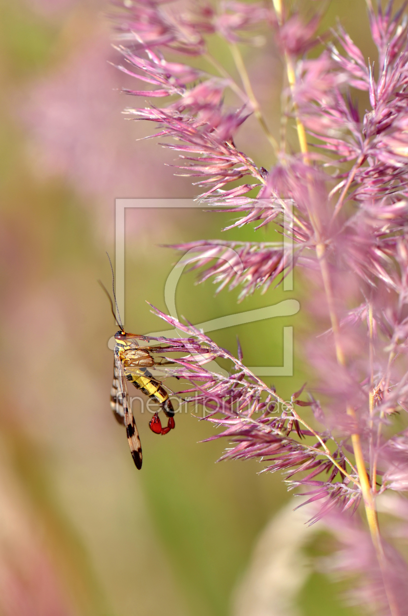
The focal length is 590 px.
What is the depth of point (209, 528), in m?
0.09
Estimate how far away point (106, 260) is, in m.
0.09
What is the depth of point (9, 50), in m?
0.09
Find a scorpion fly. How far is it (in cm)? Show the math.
Pixel: (141, 379)
Edge pixels: (108, 255), (141, 467)
Apparent span = sqrt((141 - 108)**2 + (467 - 255)**2) = 215 px
Real span ~ 2.6 cm
Distance = focal length * real span / apparent span = 590 * 2.6 / 215 = 7.1 cm
